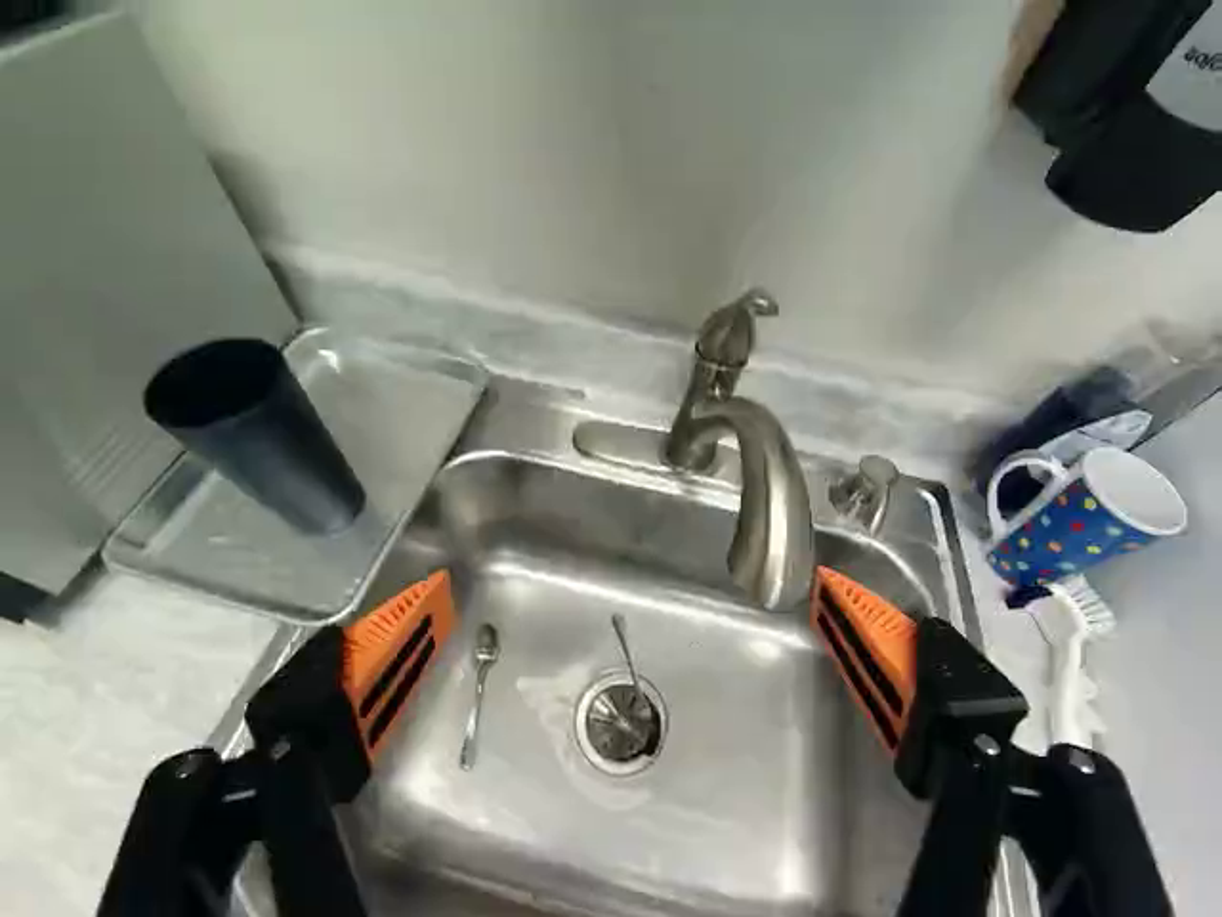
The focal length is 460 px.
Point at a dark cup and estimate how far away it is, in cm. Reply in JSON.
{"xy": [226, 396], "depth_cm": 35.4}
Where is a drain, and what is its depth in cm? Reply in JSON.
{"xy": [621, 725], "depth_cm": 57.1}
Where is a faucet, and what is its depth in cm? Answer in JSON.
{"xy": [770, 558], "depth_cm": 26.4}
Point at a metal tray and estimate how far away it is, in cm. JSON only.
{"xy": [396, 402], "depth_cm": 54.0}
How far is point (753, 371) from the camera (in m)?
0.512
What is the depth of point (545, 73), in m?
0.353
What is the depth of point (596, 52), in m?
0.335
